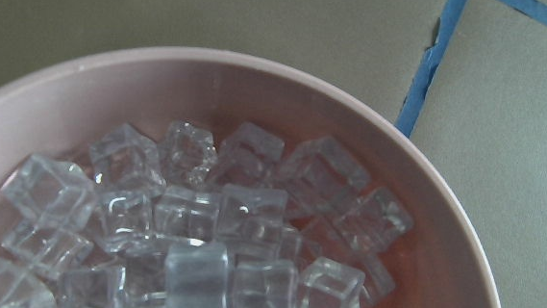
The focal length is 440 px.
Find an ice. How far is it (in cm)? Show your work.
Position in the image: (51, 192)
Opposite edges: (21, 166), (86, 220)
Apparent span = √((86 - 21)² + (220 - 166)²) = 85 px
Actual span ≈ 3.1 cm
Distance from the camera = focal length · actual span / apparent span = 440 · 3.1 / 85 = 16.0 cm
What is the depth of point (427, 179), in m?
0.137
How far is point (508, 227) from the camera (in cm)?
24.5
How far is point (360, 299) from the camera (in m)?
0.181
